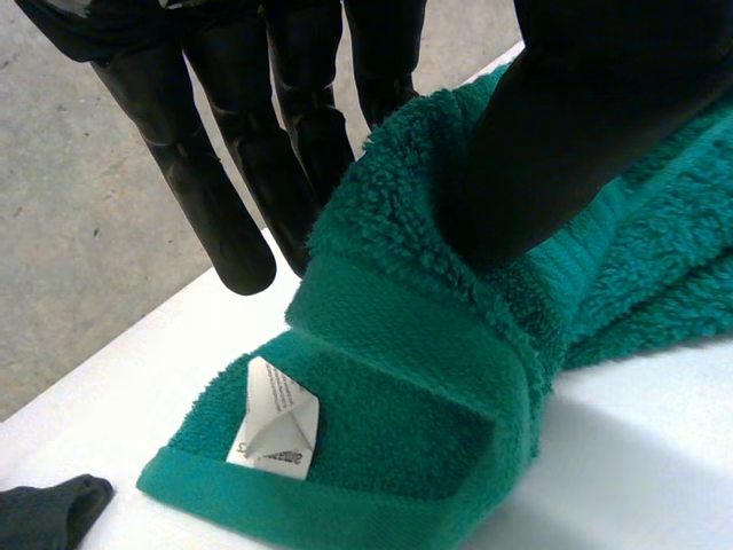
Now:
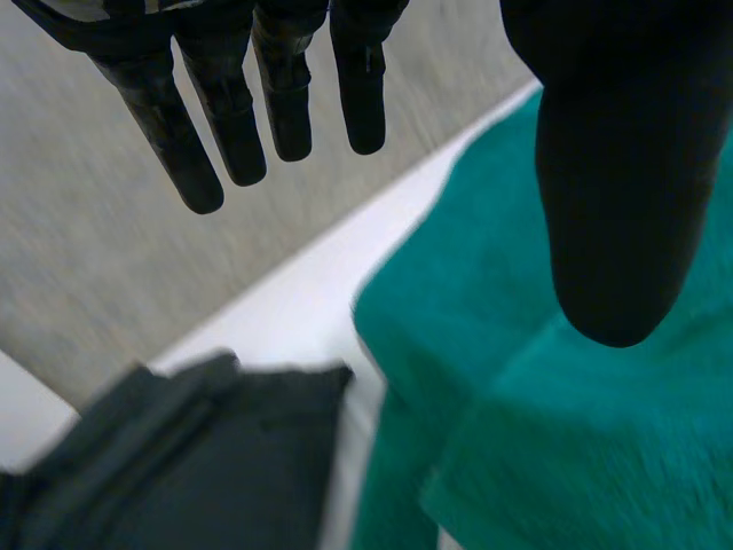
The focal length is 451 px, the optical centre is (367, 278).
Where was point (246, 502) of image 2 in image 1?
out of view
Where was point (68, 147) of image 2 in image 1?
out of view
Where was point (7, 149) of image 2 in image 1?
out of view
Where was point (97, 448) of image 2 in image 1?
out of view
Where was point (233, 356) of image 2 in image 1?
out of view
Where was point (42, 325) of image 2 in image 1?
out of view
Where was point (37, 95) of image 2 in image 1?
out of view
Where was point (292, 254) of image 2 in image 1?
[128, 324]
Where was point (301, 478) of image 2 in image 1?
out of view
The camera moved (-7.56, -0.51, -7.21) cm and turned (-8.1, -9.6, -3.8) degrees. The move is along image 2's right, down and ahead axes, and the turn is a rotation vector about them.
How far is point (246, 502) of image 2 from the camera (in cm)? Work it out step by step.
Match in image 1: out of view, so can't triangulate
Depth: about 23.2 cm
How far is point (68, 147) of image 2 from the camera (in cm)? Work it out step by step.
Match in image 1: out of view, so can't triangulate
Depth: about 47.3 cm
